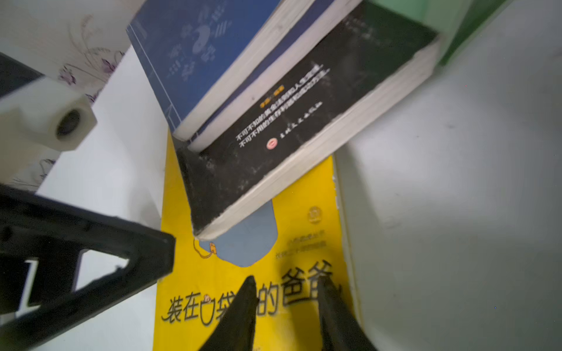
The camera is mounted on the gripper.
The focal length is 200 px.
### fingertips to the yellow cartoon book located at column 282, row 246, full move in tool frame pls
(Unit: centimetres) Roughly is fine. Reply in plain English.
0 cm left, 1 cm up and 2 cm forward to reach the yellow cartoon book located at column 282, row 246.

